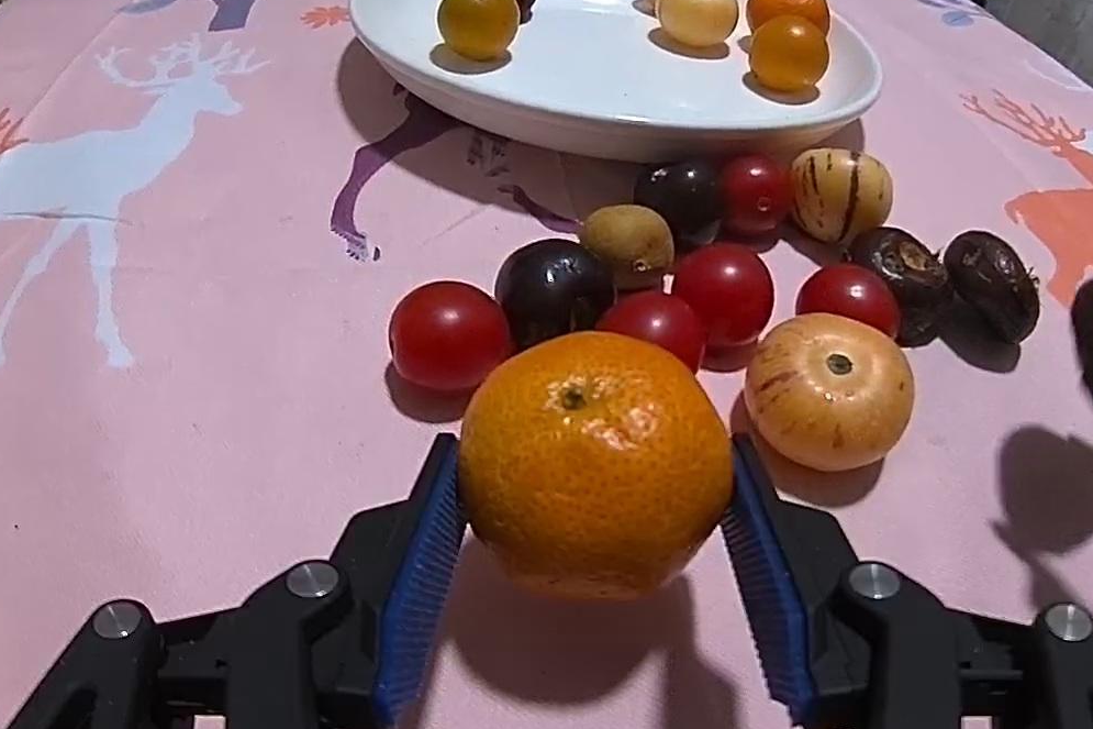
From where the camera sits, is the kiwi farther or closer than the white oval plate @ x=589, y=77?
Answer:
Closer.
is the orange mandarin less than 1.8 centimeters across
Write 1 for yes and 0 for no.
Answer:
0
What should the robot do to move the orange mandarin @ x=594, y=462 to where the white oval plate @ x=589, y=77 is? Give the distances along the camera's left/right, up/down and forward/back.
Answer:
Left 0.1 centimeters, up 12.1 centimeters, forward 20.3 centimeters.
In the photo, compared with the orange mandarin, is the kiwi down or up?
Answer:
Up.
